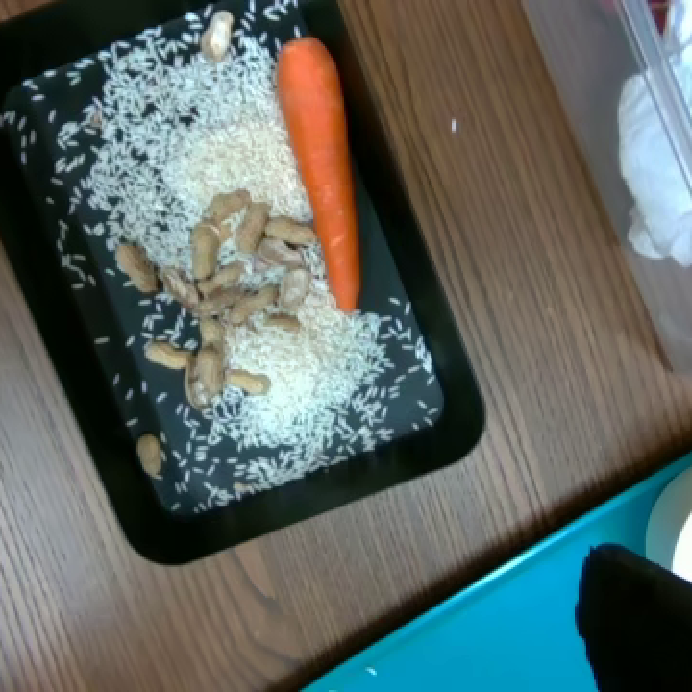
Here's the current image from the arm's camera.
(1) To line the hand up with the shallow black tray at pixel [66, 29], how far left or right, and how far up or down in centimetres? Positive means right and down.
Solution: -10.7, -7.8
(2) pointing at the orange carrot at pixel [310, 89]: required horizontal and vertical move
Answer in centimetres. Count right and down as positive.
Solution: +1.2, -5.2
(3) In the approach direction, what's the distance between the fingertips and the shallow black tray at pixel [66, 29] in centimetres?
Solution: 27.1
